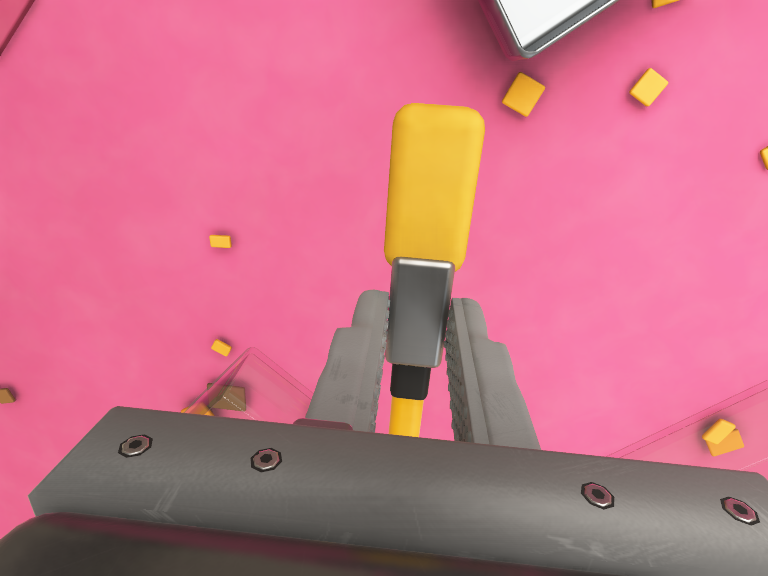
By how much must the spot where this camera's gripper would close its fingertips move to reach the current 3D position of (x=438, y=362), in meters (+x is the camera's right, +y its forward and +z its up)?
(0.008, 0.005, -0.017)

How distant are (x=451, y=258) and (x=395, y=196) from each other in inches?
1.12

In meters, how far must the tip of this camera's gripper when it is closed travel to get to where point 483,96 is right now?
0.285

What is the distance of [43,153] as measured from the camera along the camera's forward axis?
1.406ft

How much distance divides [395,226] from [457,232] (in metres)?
0.021

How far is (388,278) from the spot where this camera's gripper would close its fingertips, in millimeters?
294

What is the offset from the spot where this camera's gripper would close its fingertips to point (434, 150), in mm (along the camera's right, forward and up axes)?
(3, -26, 53)

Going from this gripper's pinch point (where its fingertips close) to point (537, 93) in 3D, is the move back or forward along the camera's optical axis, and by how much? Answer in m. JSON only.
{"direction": "forward", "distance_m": 0.202}

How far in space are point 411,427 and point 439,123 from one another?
126 millimetres

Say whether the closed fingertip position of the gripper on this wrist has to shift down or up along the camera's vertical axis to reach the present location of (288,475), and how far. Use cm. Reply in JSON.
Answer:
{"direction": "down", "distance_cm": 1.7}

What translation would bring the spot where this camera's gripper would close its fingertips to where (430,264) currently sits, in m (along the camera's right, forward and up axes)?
(0.004, -0.012, 0.019)

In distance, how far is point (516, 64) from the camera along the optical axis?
36.5cm

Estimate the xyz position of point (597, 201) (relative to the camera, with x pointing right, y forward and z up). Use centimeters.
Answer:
(19.6, 40.7, 7.9)

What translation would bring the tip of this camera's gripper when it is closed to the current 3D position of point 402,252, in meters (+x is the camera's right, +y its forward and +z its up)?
(-0.006, -0.011, 0.023)

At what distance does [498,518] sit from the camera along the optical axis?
62mm

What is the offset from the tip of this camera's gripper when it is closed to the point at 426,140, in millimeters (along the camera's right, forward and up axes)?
(1, -27, 56)

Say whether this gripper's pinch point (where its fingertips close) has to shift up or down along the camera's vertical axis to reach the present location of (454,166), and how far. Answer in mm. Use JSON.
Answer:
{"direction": "up", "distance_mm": 49}

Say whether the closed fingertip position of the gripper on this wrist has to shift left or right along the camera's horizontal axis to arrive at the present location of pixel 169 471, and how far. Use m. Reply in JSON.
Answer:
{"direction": "left", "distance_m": 0.044}

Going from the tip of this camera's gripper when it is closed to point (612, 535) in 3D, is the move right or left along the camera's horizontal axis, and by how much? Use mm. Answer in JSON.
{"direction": "right", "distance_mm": 19}

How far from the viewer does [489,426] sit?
9.7 centimetres
